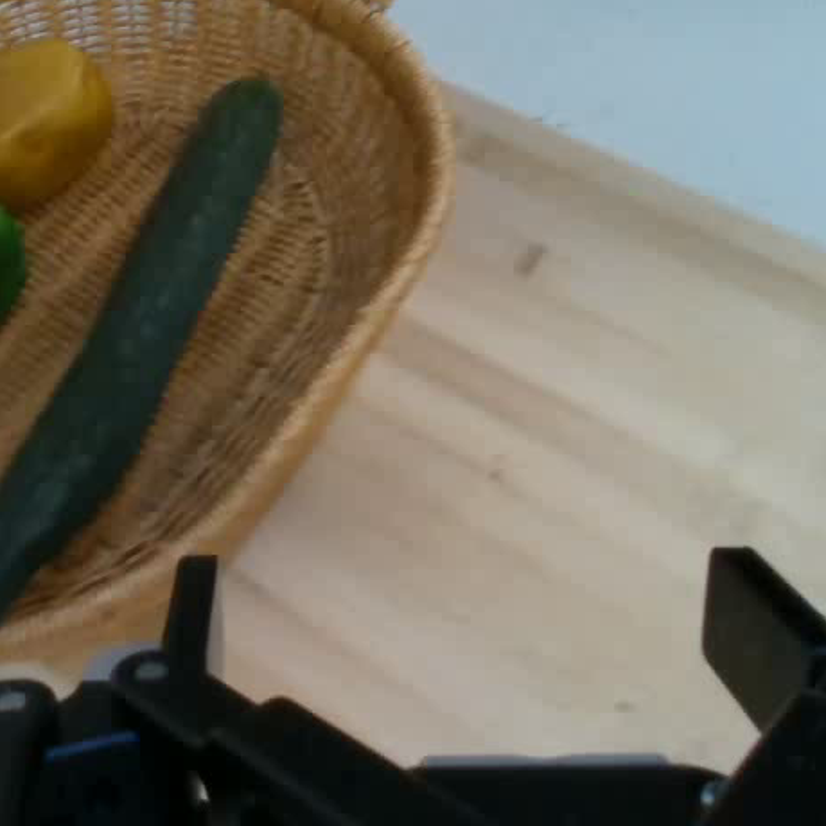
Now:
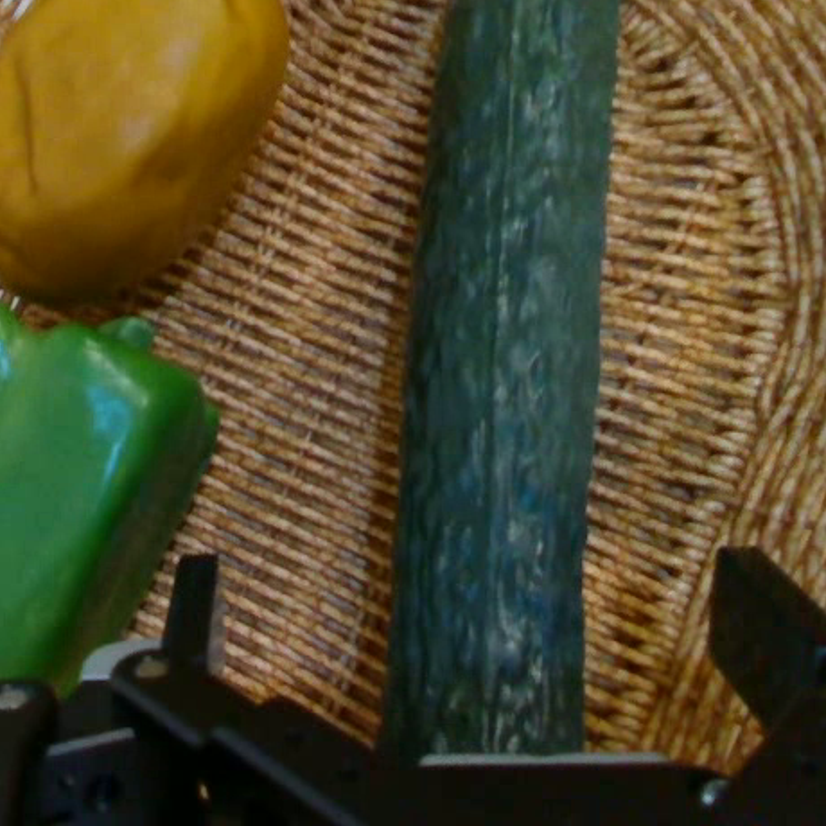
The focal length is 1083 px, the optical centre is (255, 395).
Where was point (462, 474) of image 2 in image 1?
[137, 281]
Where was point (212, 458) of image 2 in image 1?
[17, 309]
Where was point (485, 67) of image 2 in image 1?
[201, 142]
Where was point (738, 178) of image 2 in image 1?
[317, 239]
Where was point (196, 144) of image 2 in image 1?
[53, 141]
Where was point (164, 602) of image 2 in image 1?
out of view
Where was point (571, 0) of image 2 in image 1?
[247, 126]
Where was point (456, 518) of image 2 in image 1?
[129, 295]
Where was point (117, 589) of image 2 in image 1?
out of view
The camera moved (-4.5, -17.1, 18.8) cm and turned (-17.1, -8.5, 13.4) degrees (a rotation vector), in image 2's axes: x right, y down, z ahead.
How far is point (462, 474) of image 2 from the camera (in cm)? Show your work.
In image 1: (137, 281)
Lens distortion: small
Corrected for the turn = (137, 281) rotated by (17.1, 8.5, -13.4) degrees = (230, -48)
Parallax in y = -48 − 474 = -522 px
Pixels from centre = -48 − 395 = -443 px
Depth = (focal length × move down − pixels from centre × move ahead) / parallax = (1083 × (-17.1) − (-443) × 18.8) / (-522) = (-18519.3 − (-8328.4)) / (-522) = -10190.9 / (-522) = 19.5 cm
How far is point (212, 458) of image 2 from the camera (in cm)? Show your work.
In image 1: (17, 309)
Lens distortion: small
Corrected for the turn = (17, 309) rotated by (17.1, 8.5, -13.4) degrees = (118, 17)
Parallax in y = 17 − 458 = -441 px
Pixels from centre = 17 − 395 = -378 px
Depth = (focal length × move down − pixels from centre × move ahead) / parallax = (1083 × (-17.1) − (-378) × 18.8) / (-441) = (-18519.3 − (-7106.4)) / (-441) = -11412.9 / (-441) = 25.9 cm
